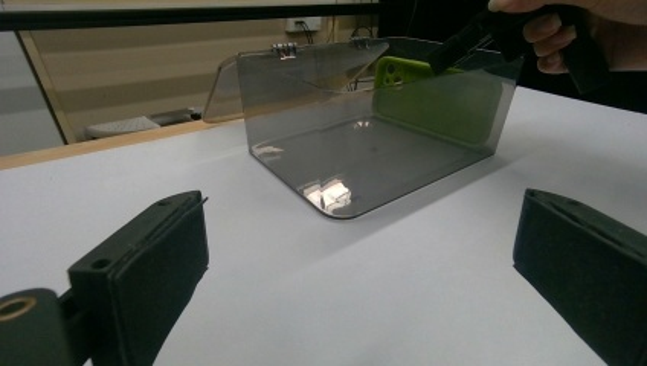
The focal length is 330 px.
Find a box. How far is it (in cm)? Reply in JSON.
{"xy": [366, 125], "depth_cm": 21.8}
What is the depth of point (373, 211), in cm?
26.1
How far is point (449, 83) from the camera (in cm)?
25.0
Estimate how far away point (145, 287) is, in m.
0.066
